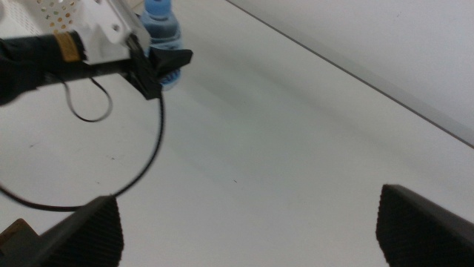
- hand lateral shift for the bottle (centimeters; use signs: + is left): +10.1
